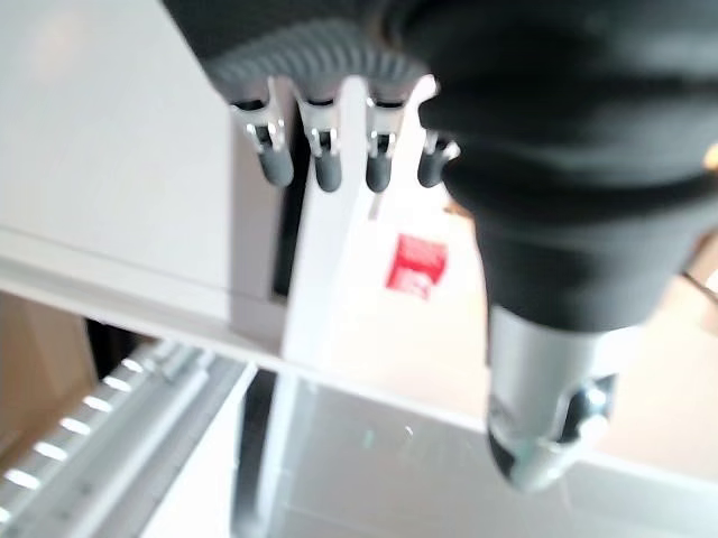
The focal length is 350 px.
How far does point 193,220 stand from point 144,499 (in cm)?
26.4

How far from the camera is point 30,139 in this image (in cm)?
34.4

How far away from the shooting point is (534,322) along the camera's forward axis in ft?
0.23

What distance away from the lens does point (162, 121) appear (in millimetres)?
315

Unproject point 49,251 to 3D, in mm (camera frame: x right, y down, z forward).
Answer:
(-364, -43, 408)

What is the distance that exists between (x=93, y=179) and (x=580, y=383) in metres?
0.45

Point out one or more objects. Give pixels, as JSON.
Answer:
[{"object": "red label", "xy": [417, 265]}]

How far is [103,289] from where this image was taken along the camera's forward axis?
0.42 metres

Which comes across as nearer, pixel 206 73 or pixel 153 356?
pixel 206 73

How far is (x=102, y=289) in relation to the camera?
0.42 meters

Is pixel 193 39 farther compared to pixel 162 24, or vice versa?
pixel 162 24

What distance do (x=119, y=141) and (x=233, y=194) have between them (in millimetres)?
114

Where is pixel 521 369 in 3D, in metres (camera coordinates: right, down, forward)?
(0.034, 0.017, 0.076)

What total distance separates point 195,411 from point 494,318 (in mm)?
408

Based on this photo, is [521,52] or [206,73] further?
[206,73]

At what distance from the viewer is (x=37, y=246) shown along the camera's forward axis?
1.337 ft

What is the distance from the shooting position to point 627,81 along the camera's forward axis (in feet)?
0.14

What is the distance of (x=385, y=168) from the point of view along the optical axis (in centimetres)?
17.4
